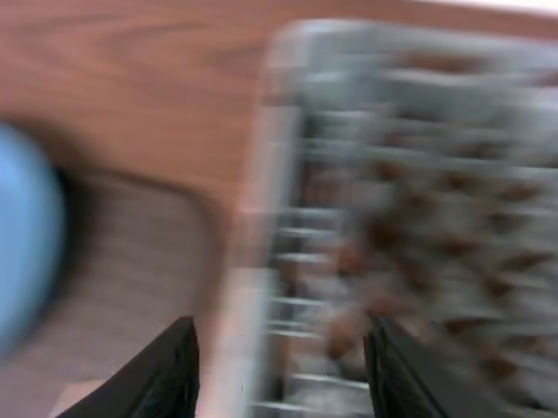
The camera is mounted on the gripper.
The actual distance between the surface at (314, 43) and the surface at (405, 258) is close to 16 cm.
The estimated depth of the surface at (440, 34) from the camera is 25 cm.
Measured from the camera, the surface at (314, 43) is 24 cm away.
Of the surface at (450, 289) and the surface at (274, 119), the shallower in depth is the surface at (274, 119).
